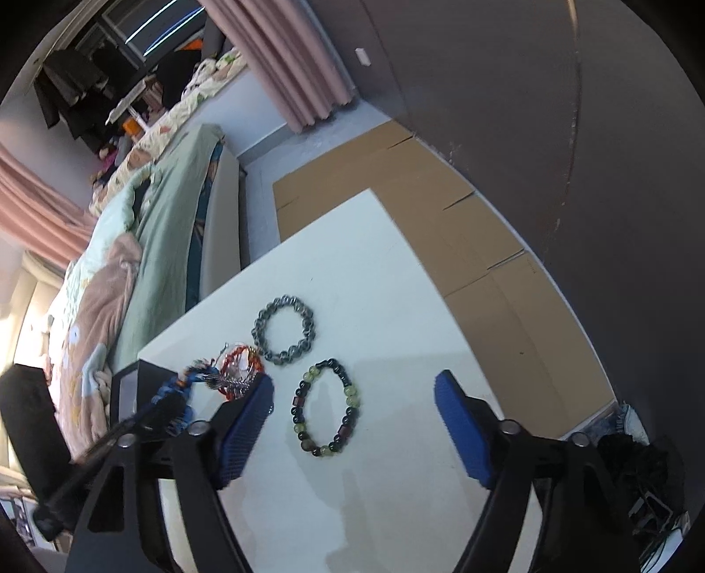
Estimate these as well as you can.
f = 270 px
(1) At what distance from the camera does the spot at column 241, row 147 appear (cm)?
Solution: 141.9cm
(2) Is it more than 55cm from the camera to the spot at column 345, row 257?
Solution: no
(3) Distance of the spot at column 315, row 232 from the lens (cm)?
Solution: 27.8cm
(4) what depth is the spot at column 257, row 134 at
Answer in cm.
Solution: 138.8cm
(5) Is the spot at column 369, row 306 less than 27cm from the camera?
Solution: yes
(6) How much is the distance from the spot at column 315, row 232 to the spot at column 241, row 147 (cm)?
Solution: 160.5cm
